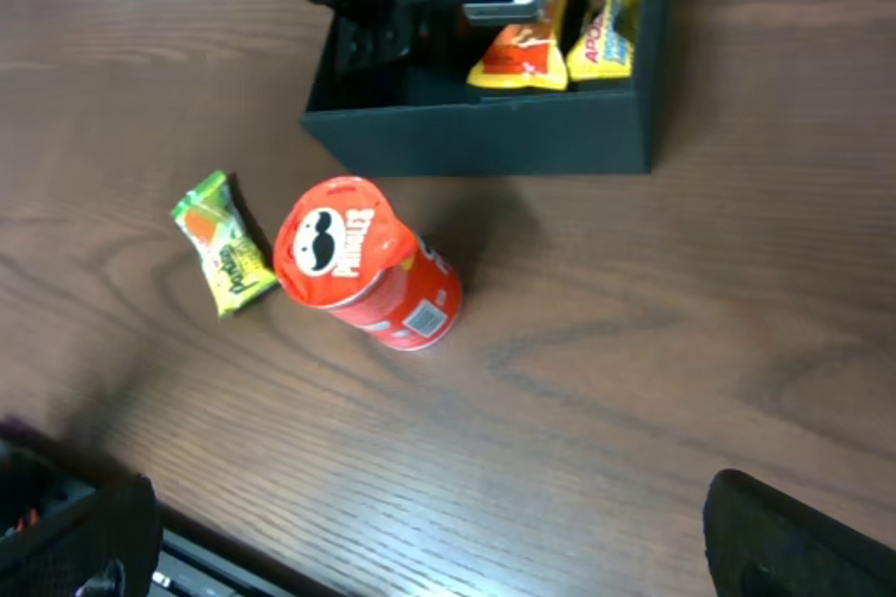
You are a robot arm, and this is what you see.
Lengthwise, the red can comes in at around 115 mm.
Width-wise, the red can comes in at 55 mm.
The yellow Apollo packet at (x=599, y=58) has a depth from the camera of 335 mm.
